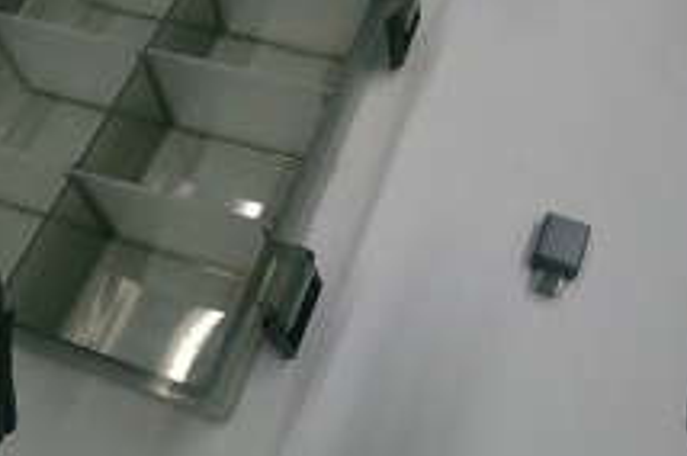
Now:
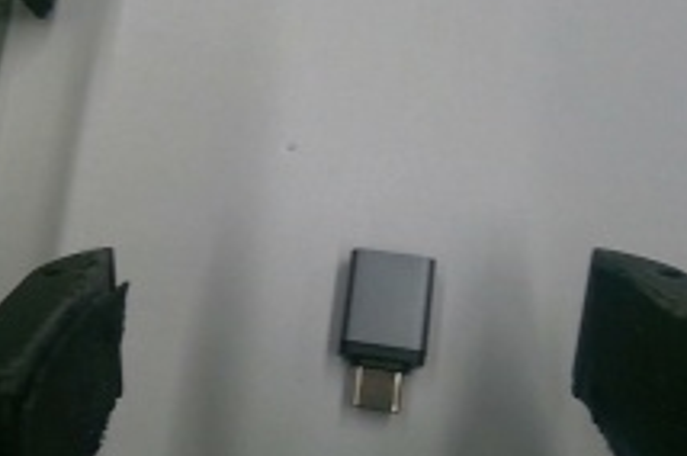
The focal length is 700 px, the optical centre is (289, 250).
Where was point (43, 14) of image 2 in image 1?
[394, 69]
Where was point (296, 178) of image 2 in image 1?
[518, 177]
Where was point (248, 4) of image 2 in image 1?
[504, 87]
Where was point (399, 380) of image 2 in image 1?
[561, 280]
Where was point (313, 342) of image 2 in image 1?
[516, 256]
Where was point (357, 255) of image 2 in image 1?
[549, 216]
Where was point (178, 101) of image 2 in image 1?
[458, 127]
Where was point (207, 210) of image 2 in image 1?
[466, 183]
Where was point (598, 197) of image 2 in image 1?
out of view
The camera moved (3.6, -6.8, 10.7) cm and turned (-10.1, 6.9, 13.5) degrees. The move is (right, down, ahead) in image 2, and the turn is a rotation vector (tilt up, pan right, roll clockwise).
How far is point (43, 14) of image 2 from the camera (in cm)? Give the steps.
In image 1: (394, 69)
Lens distortion: small
With the camera's turn undone = (394, 69) rotated by (10.1, -6.9, -13.5) degrees = (251, -79)
Disparity in x = 251 - 43 = 208 px
Pixels from centre = 251 - 289 = -38 px
Depth = (focal length * move right - pixels from centre * move ahead) / disparity = (700 * 3.6 - (-38) * 10.7) / 208 = (2520 - (-406.6)) / 208 = 2926.6 / 208 = 14.1 cm
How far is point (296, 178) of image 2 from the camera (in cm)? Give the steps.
In image 1: (518, 177)
Lens distortion: small
With the camera's turn undone = (518, 177) rotated by (10.1, -6.9, -13.5) degrees = (398, 11)
Disparity in y = 11 - 178 = -167 px
Pixels from centre = 11 - 250 = -239 px
Depth = (focal length * move down - pixels from centre * move ahead) / disparity = (700 * (-6.8) - (-239) * 10.7) / (-167) = (-4760 - (-2557.3)) / (-167) = -2202.7 / (-167) = 13.2 cm
